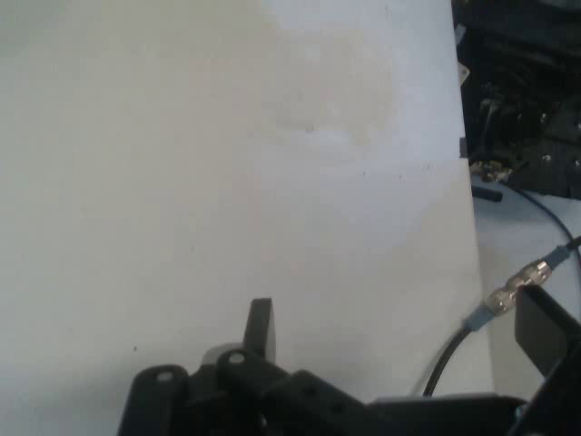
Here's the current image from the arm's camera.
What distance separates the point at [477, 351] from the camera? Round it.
Maybe 35 centimetres.
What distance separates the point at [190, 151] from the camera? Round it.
Maybe 34 centimetres.
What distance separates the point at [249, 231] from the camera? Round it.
Maybe 34 centimetres.
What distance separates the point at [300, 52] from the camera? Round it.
Maybe 34 centimetres.
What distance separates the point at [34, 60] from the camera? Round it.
Maybe 33 centimetres.
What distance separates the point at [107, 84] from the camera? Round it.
Maybe 33 centimetres.
